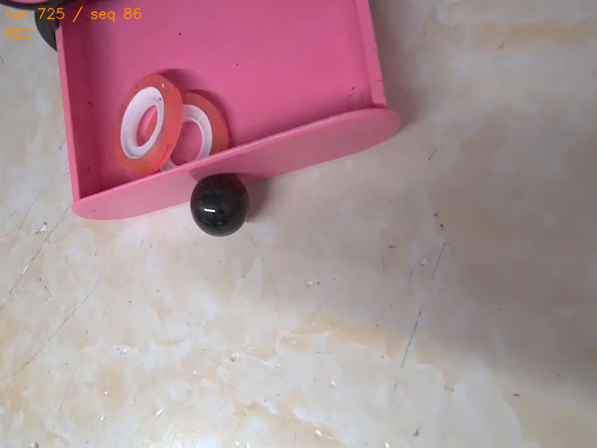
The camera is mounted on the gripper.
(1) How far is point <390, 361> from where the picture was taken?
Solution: 8.0 in.
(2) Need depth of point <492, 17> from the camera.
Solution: 8.9 in.
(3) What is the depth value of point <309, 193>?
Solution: 9.1 in.
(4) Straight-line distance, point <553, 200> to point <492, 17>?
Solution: 3.4 in.
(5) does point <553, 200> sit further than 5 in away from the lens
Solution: Yes.
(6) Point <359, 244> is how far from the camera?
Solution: 8.6 in.
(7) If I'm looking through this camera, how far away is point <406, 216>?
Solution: 8.5 in.
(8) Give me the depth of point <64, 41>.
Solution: 9.3 in.
